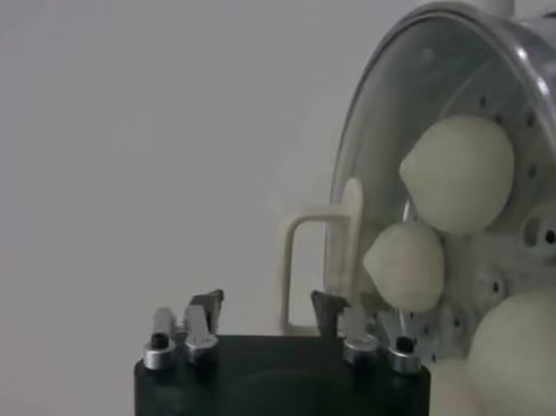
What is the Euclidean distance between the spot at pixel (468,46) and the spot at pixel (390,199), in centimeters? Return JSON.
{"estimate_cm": 14.0}
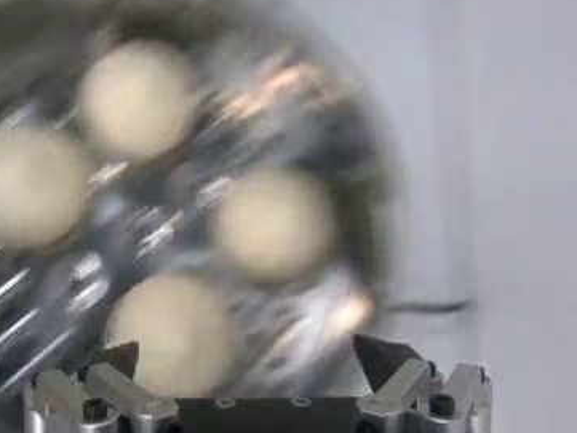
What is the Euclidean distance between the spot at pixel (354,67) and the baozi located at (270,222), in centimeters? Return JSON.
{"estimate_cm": 35.2}
